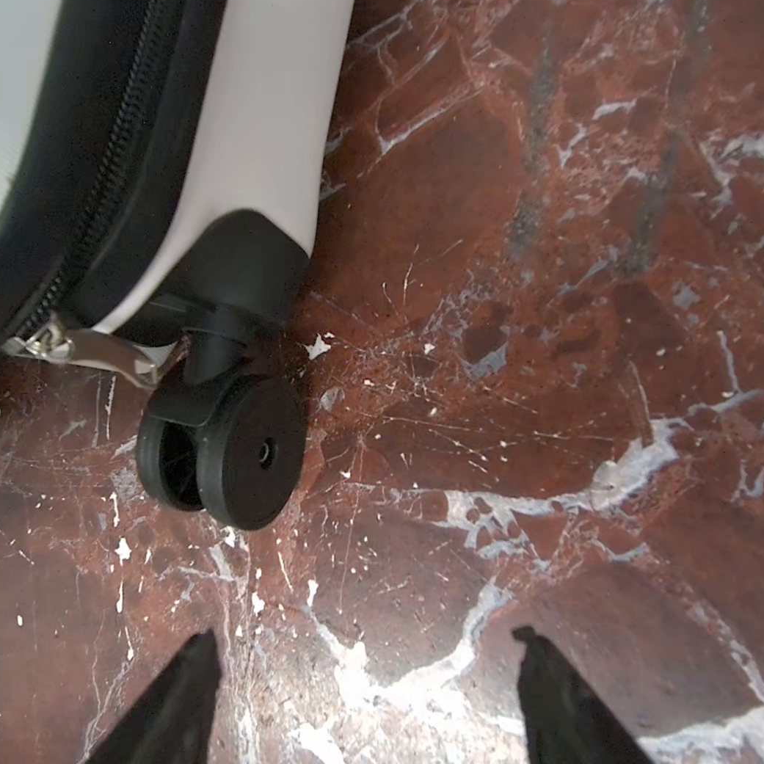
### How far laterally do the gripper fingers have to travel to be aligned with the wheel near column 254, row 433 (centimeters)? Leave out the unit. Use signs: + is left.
3.7

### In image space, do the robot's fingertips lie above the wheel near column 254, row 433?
no

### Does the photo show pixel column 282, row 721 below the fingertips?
yes

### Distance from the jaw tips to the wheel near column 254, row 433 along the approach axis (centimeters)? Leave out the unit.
9.5

